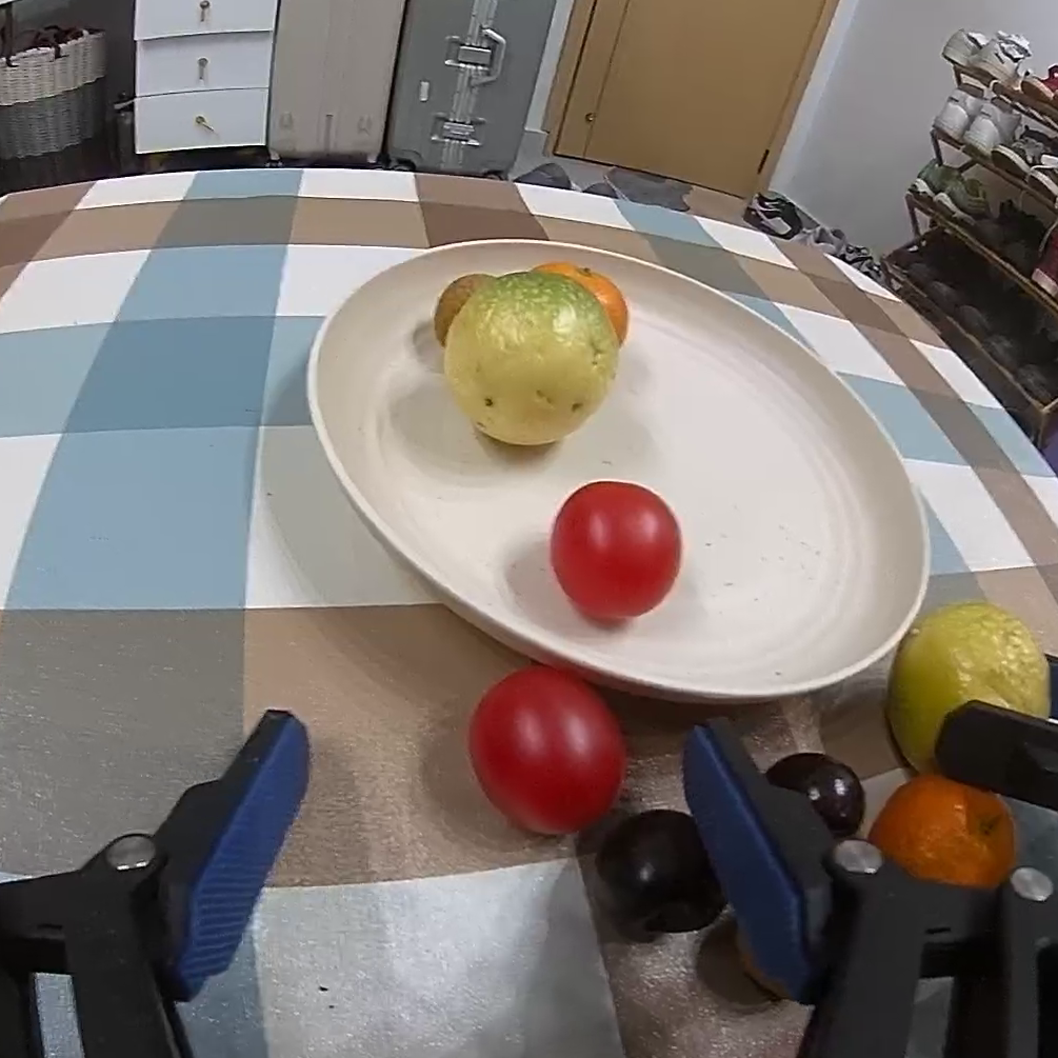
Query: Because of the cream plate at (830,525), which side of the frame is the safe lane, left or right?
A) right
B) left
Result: B)
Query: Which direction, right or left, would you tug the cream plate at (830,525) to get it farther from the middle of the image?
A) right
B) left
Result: A)
